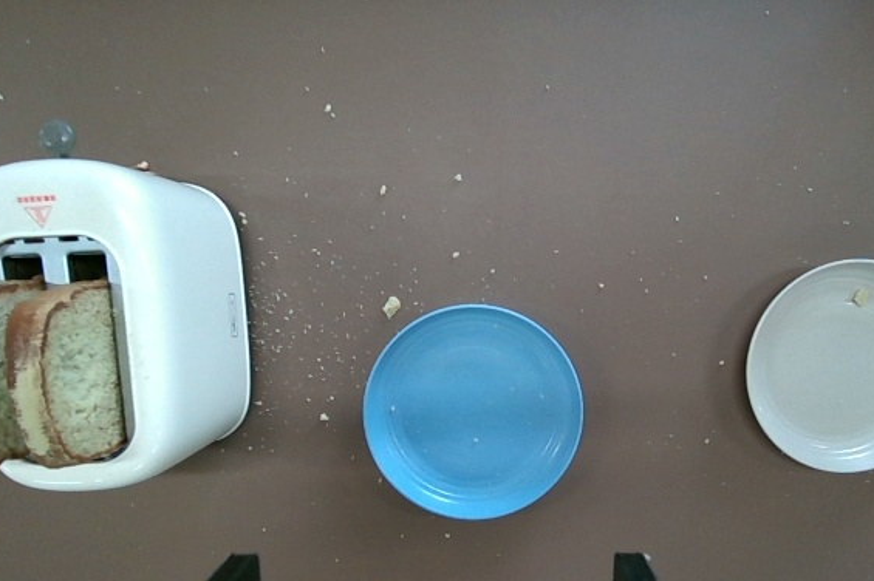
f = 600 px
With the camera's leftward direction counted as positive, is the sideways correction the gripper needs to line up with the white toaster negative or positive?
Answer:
positive
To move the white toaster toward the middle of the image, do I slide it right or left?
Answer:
right
